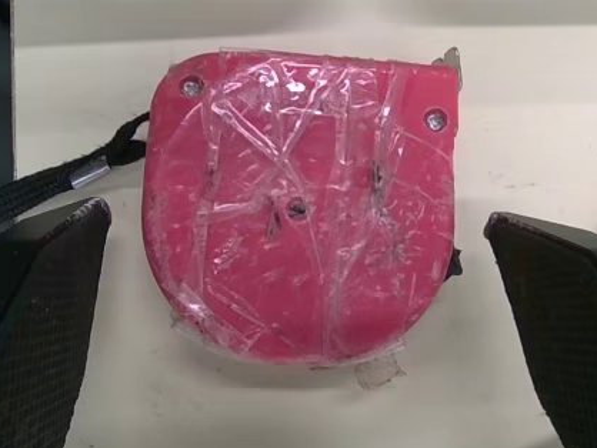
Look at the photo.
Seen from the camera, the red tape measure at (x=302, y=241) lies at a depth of 92 millimeters.
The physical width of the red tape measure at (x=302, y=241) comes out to 53 millimeters.
